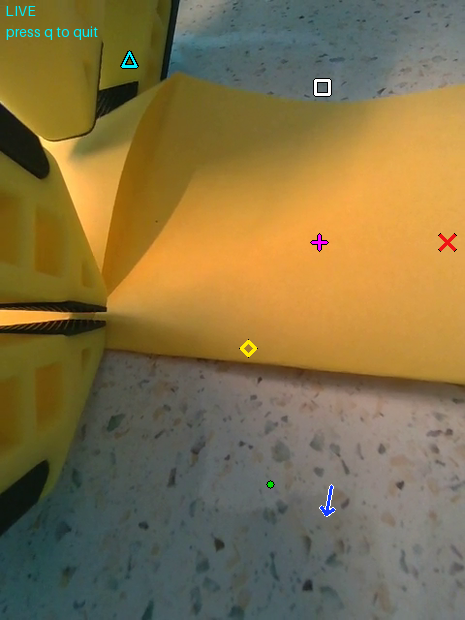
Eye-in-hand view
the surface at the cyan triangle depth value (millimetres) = 120
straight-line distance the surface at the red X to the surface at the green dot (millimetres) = 64
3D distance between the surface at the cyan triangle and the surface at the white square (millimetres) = 65
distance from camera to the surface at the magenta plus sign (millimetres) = 92
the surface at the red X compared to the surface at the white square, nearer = surface at the red X
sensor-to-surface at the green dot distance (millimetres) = 69
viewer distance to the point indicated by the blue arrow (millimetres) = 65
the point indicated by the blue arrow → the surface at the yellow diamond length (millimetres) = 34
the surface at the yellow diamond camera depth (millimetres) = 82
